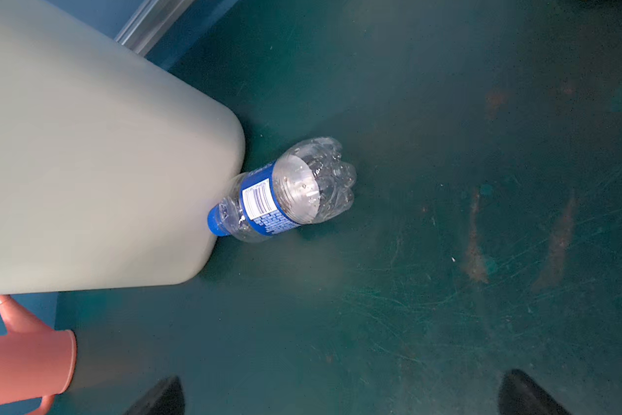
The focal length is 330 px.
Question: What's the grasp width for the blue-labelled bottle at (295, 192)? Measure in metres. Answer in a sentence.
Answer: That'd be about 0.052 m.

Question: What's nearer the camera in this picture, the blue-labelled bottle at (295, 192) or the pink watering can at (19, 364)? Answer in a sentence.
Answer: The closer one is the blue-labelled bottle.

